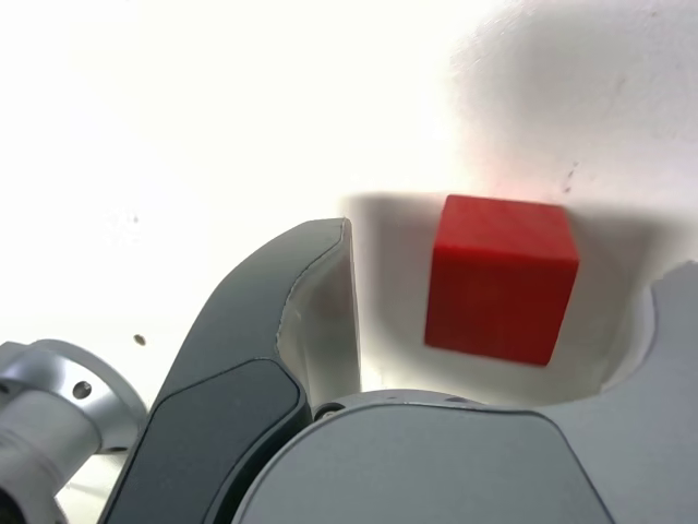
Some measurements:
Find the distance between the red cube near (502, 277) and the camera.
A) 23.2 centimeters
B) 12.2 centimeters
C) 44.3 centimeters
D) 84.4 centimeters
B
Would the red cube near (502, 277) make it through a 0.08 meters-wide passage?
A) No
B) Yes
B
